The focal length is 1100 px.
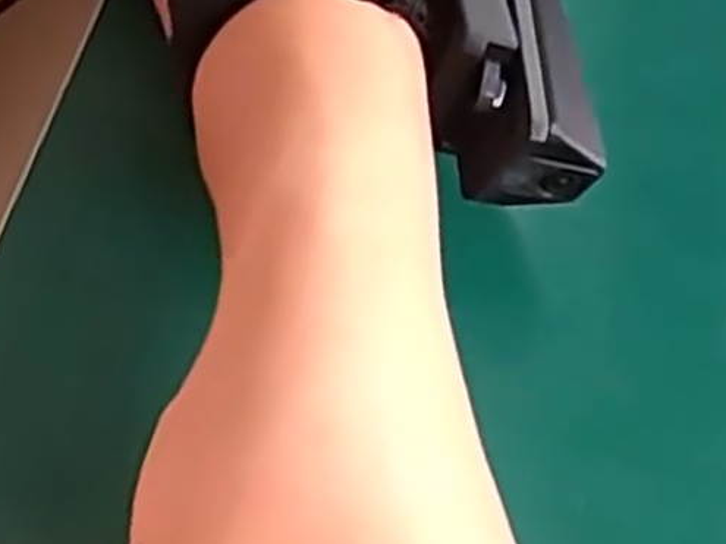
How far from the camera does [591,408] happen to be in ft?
0.933

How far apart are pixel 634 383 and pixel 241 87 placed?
0.435 ft

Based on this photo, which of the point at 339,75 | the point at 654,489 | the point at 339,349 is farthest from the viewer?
the point at 654,489

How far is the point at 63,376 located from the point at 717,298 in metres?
0.168

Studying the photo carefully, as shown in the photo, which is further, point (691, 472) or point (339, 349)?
point (691, 472)

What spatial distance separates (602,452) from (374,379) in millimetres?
111

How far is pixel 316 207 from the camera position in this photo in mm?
195

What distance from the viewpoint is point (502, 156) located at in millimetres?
249

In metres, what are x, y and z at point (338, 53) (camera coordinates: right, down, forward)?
(-0.004, -0.043, 0.215)

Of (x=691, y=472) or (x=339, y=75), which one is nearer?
(x=339, y=75)

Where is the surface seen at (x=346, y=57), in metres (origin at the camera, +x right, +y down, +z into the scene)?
(-0.003, -0.042, 0.215)

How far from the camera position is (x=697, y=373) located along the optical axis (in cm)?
28.4

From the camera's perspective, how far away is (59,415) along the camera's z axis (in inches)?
9.61

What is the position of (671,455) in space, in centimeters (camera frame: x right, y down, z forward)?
(7.8, 4.6, 27.6)

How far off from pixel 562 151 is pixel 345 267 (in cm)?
7.7

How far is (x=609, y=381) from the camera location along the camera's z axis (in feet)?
0.942

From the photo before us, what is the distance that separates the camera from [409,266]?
0.669 feet

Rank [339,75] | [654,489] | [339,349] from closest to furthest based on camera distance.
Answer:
[339,349] < [339,75] < [654,489]

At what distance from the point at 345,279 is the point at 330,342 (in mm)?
12

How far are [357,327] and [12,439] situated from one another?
0.096m

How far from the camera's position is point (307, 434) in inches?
7.09

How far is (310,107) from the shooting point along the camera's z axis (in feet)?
0.671
